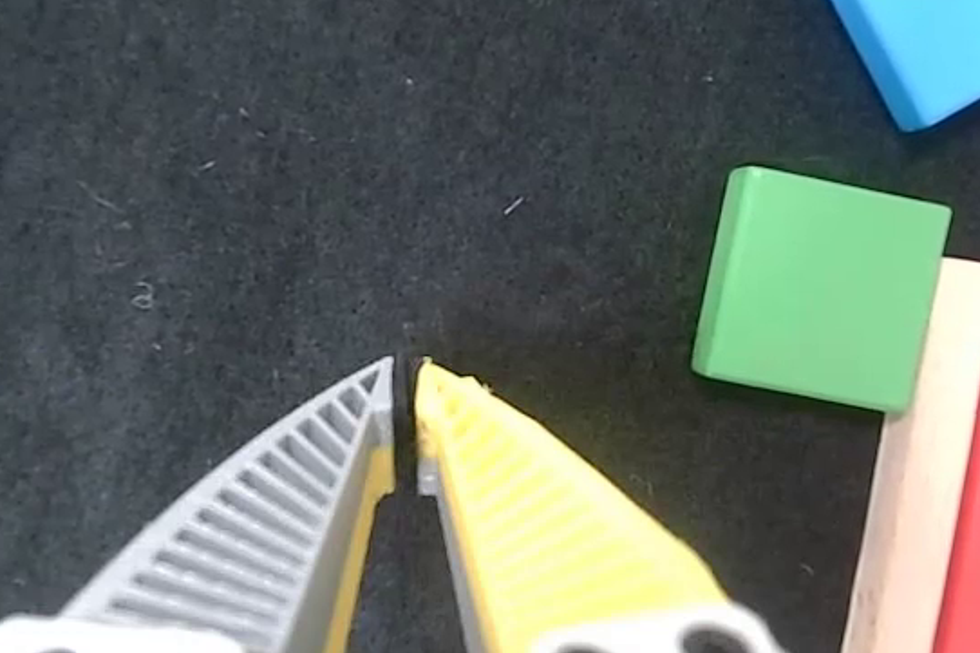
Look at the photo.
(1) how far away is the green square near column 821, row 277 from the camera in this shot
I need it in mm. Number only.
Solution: 136
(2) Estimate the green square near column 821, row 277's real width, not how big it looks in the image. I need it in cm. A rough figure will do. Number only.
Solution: 4
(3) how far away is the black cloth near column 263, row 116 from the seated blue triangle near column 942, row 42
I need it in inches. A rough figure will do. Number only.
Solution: 5
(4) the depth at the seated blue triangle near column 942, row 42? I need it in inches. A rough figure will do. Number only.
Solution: 5
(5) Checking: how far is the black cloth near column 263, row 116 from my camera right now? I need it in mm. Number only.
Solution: 142
